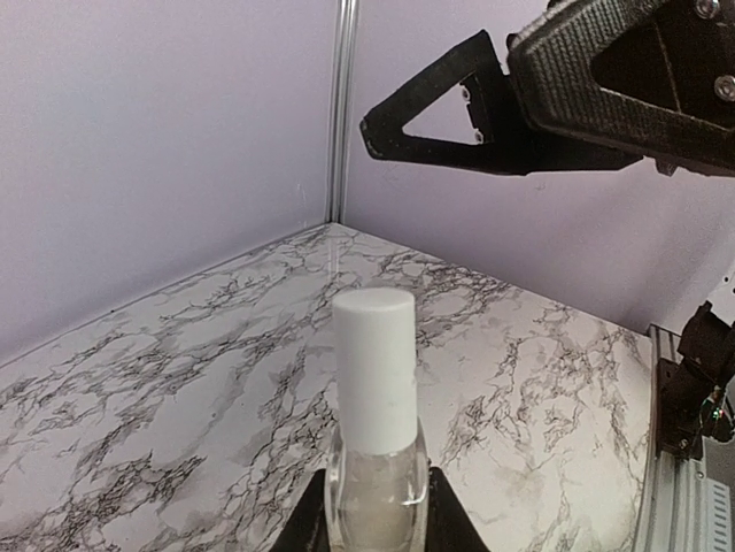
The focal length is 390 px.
> If I'm looking through this camera, how far away is the small bottle at (376,449)?
72 millimetres.
> Need to know if the spot at pixel (655,108) is further from the camera than the spot at pixel (428,224).
No.
> The spot at pixel (387,48) nearer to the lens than the spot at pixel (247,86)?
No.
> Identify whichever of the spot at pixel (532,536) and the spot at pixel (265,37) lies farther from the camera.
The spot at pixel (265,37).
> The spot at pixel (673,345) is how far from the camera?
534 millimetres.
> How far from the small bottle at (376,449) is the spot at pixel (387,48)?
805 millimetres.
> Roughly how far is the spot at pixel (247,86) from the spot at pixel (532,536) in the actual scene?
751 millimetres.
